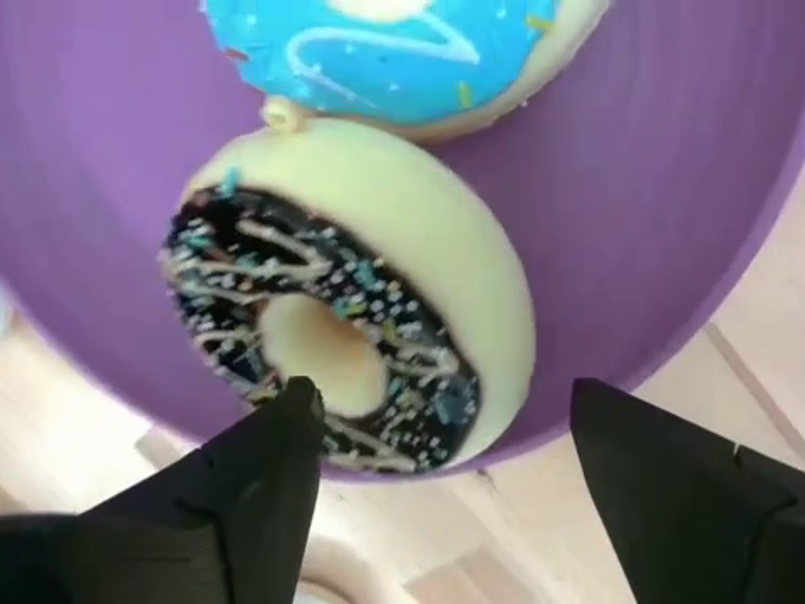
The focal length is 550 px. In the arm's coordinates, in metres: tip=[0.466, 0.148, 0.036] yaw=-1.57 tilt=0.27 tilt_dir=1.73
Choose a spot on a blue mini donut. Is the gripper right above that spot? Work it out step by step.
Blue mini donut: pixel (408, 72)
Going straight down, the gripper lands at: (453, 399)
Offset right in the picture ≈ -0.011 m
Offset up in the picture ≈ 0.060 m
Picture right, in the arm's axes = (cos(yaw), sin(yaw)) = (cos(-1.57), sin(-1.57)) = (0.001, -1.000)
Picture up, in the arm's axes = (-sin(yaw), cos(yaw)) = (1.000, 0.001)
Move = offset right × picture right + offset up × picture up = -0.011 × (0.001, -1.000) + 0.060 × (1.000, 0.001) = (0.060, 0.011) m
Target = tip + move = (0.466, 0.148) + (0.060, 0.011) = (0.526, 0.159) m
Length of the move = √(0.060² + 0.011²) = 0.061 m
Lined up (within 0.02 m)? 0.061 ≥ 0.02, so no
